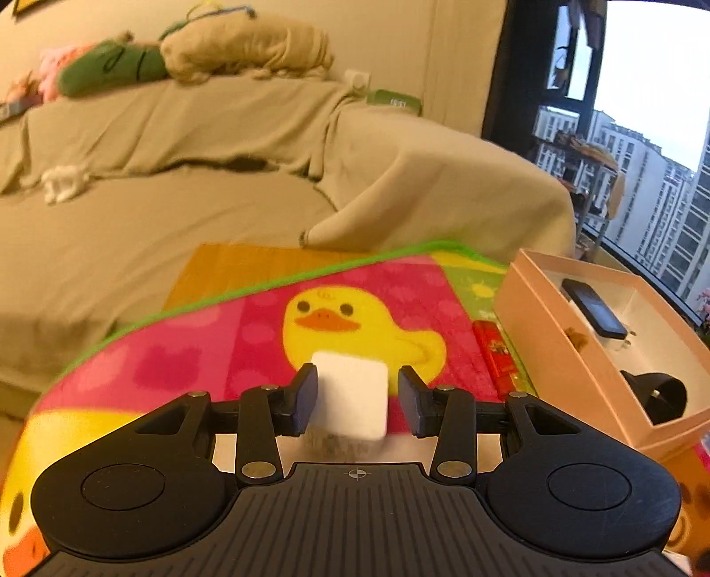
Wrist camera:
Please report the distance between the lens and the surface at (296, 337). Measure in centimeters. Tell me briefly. From where the picture was taken, the surface at (296, 337) is about 22.9cm away.
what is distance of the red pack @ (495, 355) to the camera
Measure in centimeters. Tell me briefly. The z-distance from the camera to the red pack @ (495, 355) is 22.9cm.
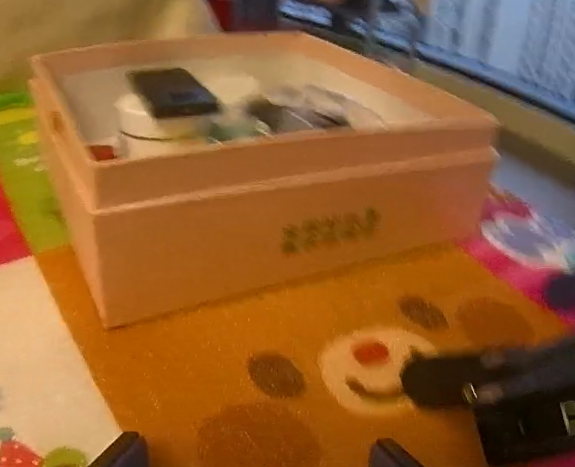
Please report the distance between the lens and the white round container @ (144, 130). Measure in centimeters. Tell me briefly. From where the picture was taken, the white round container @ (144, 130) is about 30.2cm away.
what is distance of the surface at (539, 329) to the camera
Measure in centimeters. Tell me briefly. The z-distance from the camera to the surface at (539, 329) is 23.1cm.
